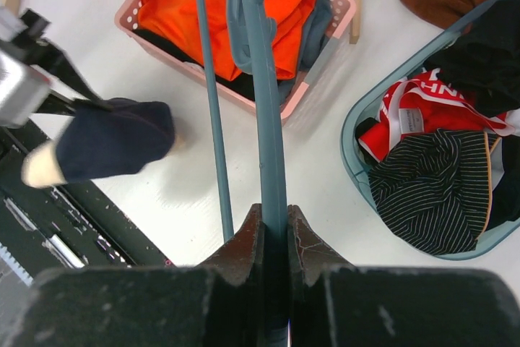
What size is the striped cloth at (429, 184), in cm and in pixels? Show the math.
Real span ≈ 14.1 cm
Opposite edges: (423, 251), (435, 130)
Span in pixels = √((435 − 423)² + (251 − 130)²) = 122 px
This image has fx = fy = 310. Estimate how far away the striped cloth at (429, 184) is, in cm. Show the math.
Depth = focal length × real span ÷ span in pixels = 310 × 14.1 ÷ 122 = 35.8 cm
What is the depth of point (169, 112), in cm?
42.8
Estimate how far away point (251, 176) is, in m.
0.49
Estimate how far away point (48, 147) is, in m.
0.31
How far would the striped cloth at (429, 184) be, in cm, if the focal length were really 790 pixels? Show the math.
Depth = focal length × real span ÷ span in pixels = 790 × 14.1 ÷ 122 = 91.3 cm
